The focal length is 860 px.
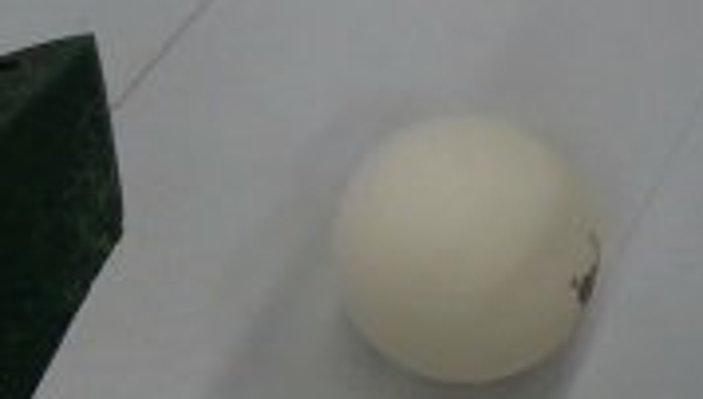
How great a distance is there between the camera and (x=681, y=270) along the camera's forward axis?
15.1 centimetres

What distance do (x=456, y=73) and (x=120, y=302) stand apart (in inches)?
2.91

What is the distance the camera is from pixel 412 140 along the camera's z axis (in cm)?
12.5

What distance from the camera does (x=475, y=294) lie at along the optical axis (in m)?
0.116

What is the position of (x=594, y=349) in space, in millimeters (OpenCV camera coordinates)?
(42, 26, 146)

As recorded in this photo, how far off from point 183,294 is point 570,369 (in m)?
0.067

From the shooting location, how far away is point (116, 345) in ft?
0.483

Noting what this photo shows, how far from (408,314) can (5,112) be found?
0.204ft

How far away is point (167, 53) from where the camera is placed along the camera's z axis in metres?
0.166

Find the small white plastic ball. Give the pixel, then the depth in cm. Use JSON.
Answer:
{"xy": [460, 246], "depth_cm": 11.5}

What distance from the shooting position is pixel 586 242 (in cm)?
12.1

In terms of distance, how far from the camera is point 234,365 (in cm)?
14.6

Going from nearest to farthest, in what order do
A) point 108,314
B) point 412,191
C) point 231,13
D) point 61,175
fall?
point 61,175, point 412,191, point 108,314, point 231,13

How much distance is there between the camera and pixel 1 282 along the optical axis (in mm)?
78

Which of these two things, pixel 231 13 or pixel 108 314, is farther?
pixel 231 13

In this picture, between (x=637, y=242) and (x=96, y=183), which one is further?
(x=637, y=242)

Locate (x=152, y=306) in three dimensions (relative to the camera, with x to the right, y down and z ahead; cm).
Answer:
(-3.3, 1.8, 14.9)
